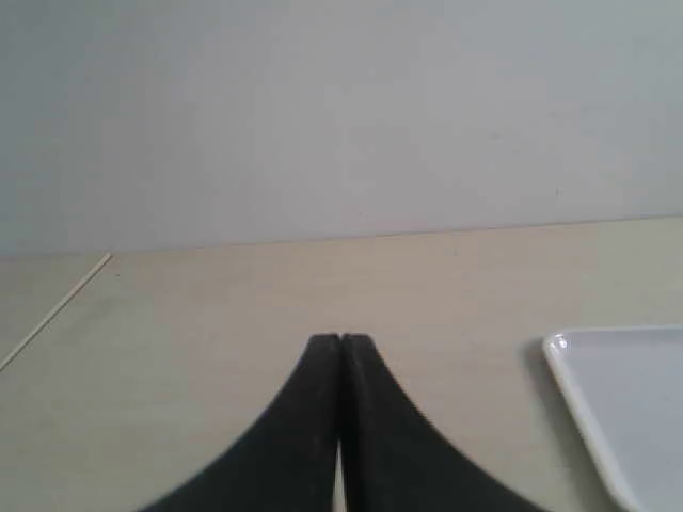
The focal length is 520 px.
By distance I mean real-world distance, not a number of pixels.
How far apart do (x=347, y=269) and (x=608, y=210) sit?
32.5 cm

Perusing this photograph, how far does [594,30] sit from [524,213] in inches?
8.43

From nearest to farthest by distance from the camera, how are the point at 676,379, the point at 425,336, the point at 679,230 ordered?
the point at 676,379 < the point at 425,336 < the point at 679,230

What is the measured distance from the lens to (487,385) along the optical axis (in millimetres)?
415

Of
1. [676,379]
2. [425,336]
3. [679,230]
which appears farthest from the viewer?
[679,230]

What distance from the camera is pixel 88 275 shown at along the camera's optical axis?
0.650 metres

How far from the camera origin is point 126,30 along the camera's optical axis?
536 millimetres

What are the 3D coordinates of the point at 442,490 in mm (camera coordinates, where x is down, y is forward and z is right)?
(30, 62, 12)

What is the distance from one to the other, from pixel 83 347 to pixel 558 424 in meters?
0.433

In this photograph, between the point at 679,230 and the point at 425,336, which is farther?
the point at 679,230

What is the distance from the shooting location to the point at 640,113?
581mm

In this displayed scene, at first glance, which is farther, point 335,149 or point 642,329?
point 335,149

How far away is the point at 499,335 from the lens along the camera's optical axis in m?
0.469

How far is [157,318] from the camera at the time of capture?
55.6 cm

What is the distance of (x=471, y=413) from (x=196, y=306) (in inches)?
12.25

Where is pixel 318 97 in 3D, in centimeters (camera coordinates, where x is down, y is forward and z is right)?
(-14.9, 58.0, -2.3)

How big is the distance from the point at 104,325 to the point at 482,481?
56.0cm

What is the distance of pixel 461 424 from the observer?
15.02 inches

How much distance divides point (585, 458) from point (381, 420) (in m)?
0.329

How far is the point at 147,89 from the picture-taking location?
1.881 feet

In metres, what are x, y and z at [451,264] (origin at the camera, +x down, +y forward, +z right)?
(0.036, 0.591, 0.126)

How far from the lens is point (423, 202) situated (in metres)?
0.641
